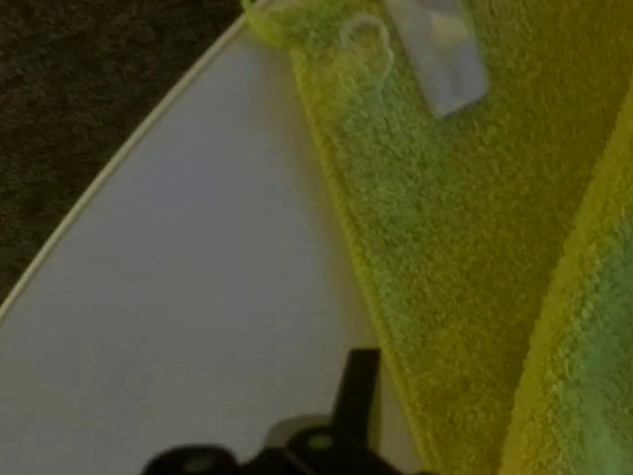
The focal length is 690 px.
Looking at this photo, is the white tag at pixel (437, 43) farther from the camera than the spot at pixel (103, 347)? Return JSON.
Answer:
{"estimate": false}
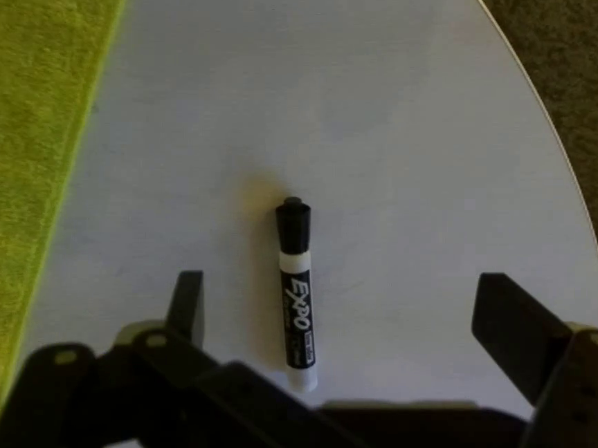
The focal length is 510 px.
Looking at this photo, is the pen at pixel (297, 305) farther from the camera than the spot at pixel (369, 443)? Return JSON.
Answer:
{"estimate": true}
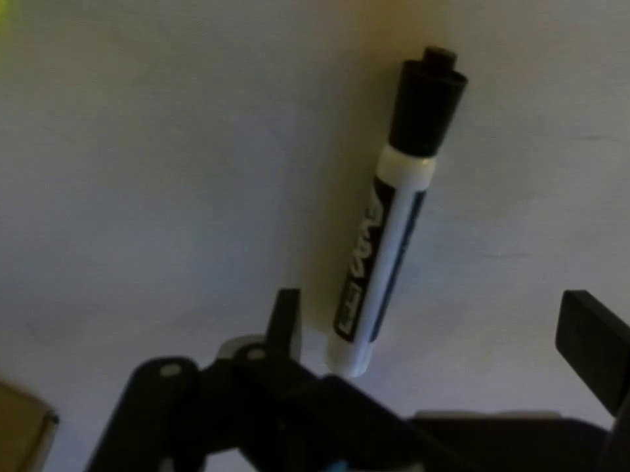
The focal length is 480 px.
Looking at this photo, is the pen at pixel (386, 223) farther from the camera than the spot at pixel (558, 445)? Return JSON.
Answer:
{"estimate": true}
